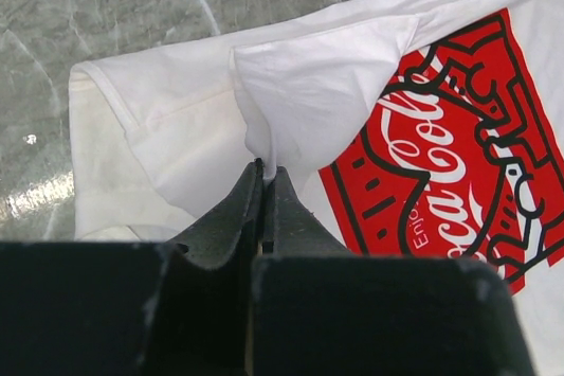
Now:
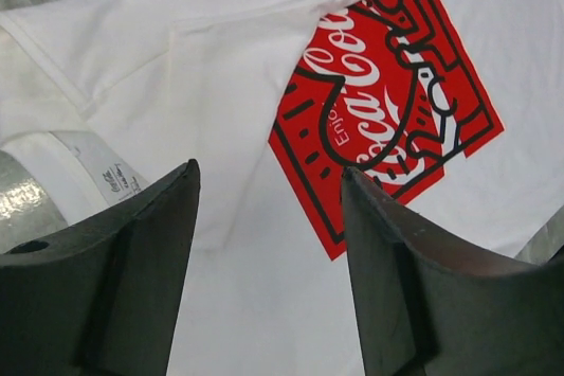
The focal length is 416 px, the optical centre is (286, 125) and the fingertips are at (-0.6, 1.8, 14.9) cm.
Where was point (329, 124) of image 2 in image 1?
[409, 224]
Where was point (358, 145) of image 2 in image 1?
[437, 248]
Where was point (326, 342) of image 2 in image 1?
out of view
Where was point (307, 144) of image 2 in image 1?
[385, 246]
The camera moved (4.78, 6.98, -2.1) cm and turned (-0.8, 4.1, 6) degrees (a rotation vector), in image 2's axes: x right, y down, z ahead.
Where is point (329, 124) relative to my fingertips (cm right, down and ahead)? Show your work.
Same point in image 1: (409, 224)
Lens distortion: small
Corrected for the turn = (409, 224) rotated by (0.8, -4.1, -6) degrees = (386, 205)
Shift in y = 205 - 124 = 81 px
Pixels from centre = 205 - 125 = 80 px
Depth = (focal length * move down - pixels from centre * move ahead) / shift = (416 * 6.98 - 80 * (-2.1)) / 81 = (2903.68 - (-168)) / 81 = 3071.68 / 81 = 37.9 cm
Right of the camera = (x - centre x) * depth / focal length = (329 - 286) * 37.9 / 416 = 3.9 cm
Down from the camera = (y - centre y) * depth / focal length = (124 - 125) * 37.9 / 416 = -0.1 cm
From the fingertips = (right, down, depth) - fingertips = (3.9, -0.1, 37.9) - (-0.6, 1.8, 14.9) = (4.5, -1.9, 23.0) cm
Between the fingers? no
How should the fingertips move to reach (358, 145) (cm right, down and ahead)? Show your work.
Same point in image 1: (437, 248)
Lens distortion: small
Corrected for the turn = (437, 248) rotated by (0.8, -4.1, -6) degrees = (415, 224)
Shift in y = 224 - 145 = 79 px
Pixels from centre = 224 - 125 = 99 px
Depth = (focal length * move down - pixels from centre * move ahead) / shift = (416 * 6.98 - 99 * (-2.1)) / 79 = (2903.68 - (-207.9)) / 79 = 3111.58 / 79 = 39.4 cm
Right of the camera = (x - centre x) * depth / focal length = (358 - 286) * 39.4 / 416 = 6.8 cm
Down from the camera = (y - centre y) * depth / focal length = (145 - 125) * 39.4 / 416 = 1.9 cm
From the fingertips = (right, down, depth) - fingertips = (6.8, 1.9, 39.4) - (-0.6, 1.8, 14.9) = (7.4, 0.1, 24.5) cm
Between the fingers? no
